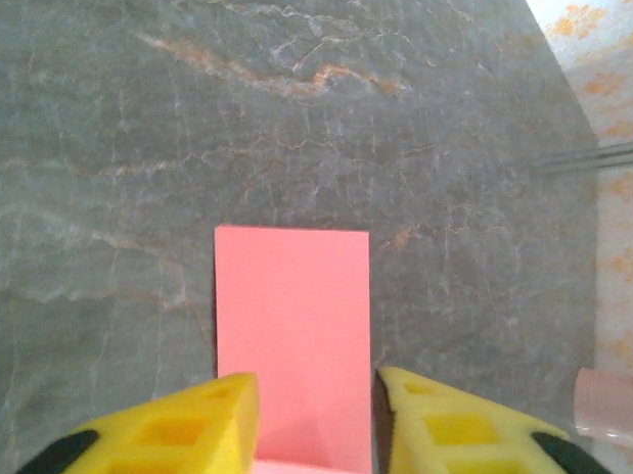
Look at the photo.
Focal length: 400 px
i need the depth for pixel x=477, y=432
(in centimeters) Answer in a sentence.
Pixel x=477, y=432 is at a depth of 7 centimeters.
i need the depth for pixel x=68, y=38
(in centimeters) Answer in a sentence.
Pixel x=68, y=38 is at a depth of 13 centimeters.
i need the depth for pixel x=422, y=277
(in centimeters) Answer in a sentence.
Pixel x=422, y=277 is at a depth of 28 centimeters.
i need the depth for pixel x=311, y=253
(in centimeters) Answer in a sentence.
Pixel x=311, y=253 is at a depth of 21 centimeters.
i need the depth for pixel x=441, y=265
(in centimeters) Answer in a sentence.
Pixel x=441, y=265 is at a depth of 30 centimeters.
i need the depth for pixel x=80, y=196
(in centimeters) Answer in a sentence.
Pixel x=80, y=196 is at a depth of 14 centimeters.
